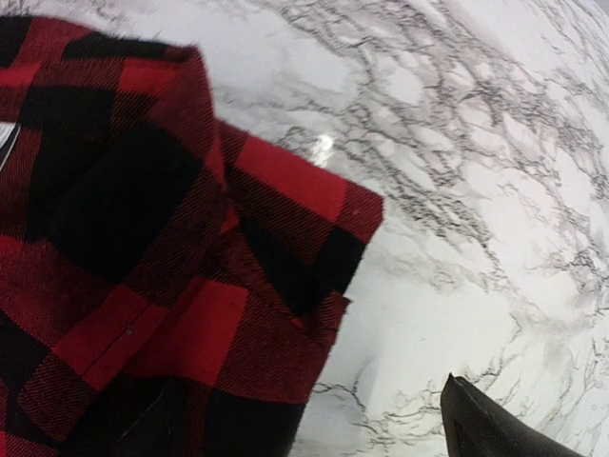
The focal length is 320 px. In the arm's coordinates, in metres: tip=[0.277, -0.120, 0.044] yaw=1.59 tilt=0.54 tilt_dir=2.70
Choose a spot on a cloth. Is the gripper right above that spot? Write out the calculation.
Cloth: at (181, 256)
Where the gripper would land: (303, 385)
Offset right in the picture ≈ -0.038 m
Offset up in the picture ≈ 0.048 m
Picture right, in the arm's axes = (cos(yaw), sin(yaw)) = (cos(1.59), sin(1.59)) = (-0.019, 1.000)
Picture up, in the arm's axes = (-sin(yaw), cos(yaw)) = (-1.000, -0.019)
Move = offset right × picture right + offset up × picture up = -0.038 × (-0.019, 1.000) + 0.048 × (-1.000, -0.019) = (-0.047, -0.039) m
New position = tip + move = (0.277, -0.120) + (-0.047, -0.039) = (0.230, -0.159) m
Length of the move = √((-0.047)² + (-0.039)²) = 0.061 m
Lined up (within 0.02 m)? 0.061 ≥ 0.02, so no
